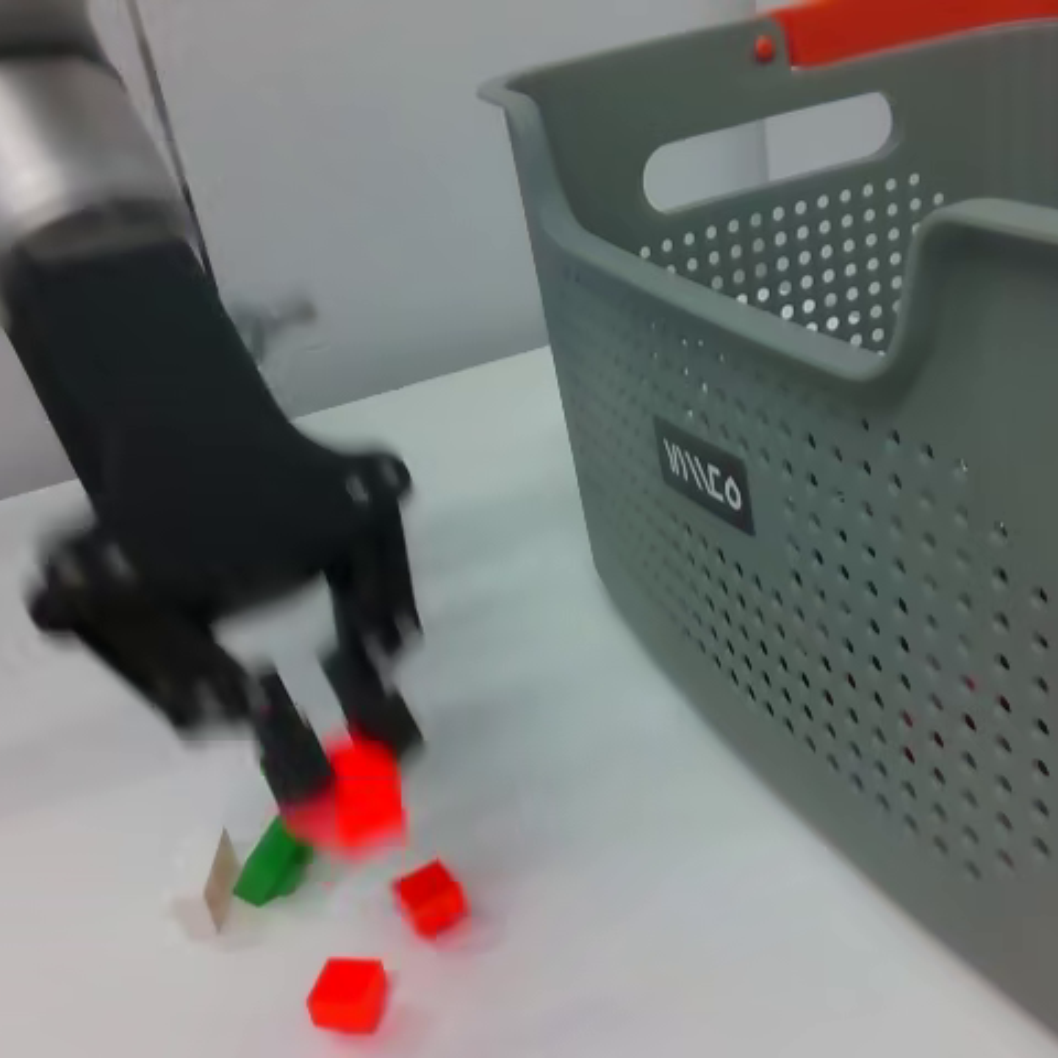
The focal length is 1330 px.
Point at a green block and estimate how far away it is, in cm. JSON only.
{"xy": [274, 869], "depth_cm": 40.5}
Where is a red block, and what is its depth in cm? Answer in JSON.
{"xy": [349, 992], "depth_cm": 34.9}
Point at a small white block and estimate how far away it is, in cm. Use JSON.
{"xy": [206, 869], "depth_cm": 40.6}
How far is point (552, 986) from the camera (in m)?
0.356
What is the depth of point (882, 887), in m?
0.362
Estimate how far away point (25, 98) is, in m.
0.382
